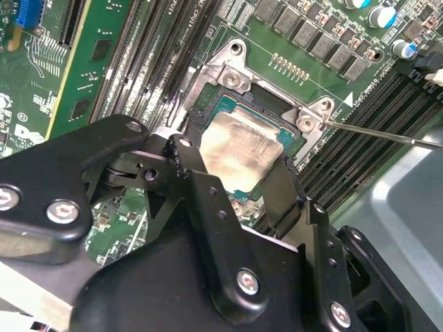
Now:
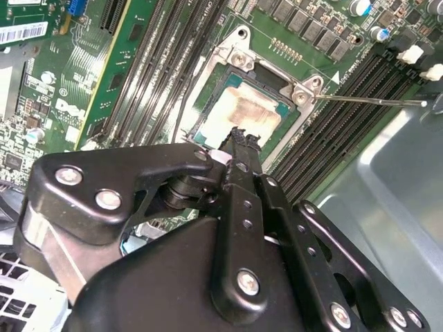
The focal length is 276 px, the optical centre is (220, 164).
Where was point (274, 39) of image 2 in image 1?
[275, 54]
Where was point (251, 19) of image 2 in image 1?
[247, 30]
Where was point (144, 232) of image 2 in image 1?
hidden
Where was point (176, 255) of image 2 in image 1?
on the gripper
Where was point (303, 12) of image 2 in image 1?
[311, 23]
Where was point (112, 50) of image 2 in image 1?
[68, 74]
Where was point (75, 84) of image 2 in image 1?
[36, 107]
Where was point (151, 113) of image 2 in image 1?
hidden
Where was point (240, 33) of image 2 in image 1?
[234, 48]
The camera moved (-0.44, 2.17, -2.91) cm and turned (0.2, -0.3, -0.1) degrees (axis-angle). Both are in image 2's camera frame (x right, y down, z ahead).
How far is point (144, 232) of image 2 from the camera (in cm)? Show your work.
Match in image 1: hidden, so can't triangulate
Estimated depth ≈ 24.4 cm
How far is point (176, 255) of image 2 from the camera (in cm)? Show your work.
Match in image 1: it moves with the camera, so can't triangulate
Estimated depth ≈ 6.7 cm
